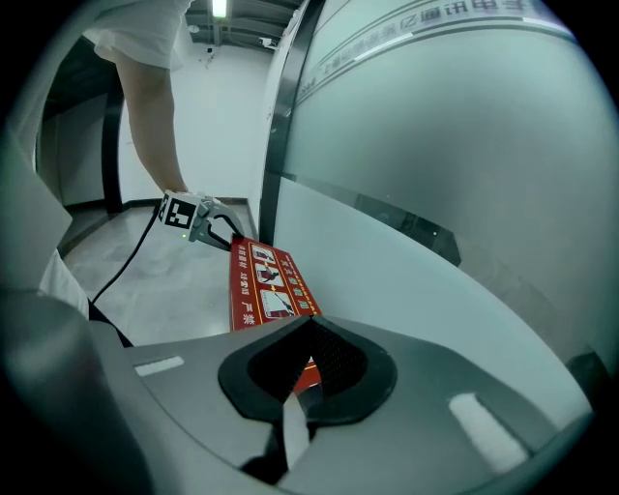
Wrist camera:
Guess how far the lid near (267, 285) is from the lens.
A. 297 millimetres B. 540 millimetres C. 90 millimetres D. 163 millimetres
A
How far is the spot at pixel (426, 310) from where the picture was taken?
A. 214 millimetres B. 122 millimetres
A
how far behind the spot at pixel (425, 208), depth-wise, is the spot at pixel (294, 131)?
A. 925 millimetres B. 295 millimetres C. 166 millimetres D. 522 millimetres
D
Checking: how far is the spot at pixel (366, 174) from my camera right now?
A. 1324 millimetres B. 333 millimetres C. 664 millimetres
B
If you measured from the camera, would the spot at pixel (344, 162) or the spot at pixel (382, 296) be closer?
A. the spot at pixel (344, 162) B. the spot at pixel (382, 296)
B
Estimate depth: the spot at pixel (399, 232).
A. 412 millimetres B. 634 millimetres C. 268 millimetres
C
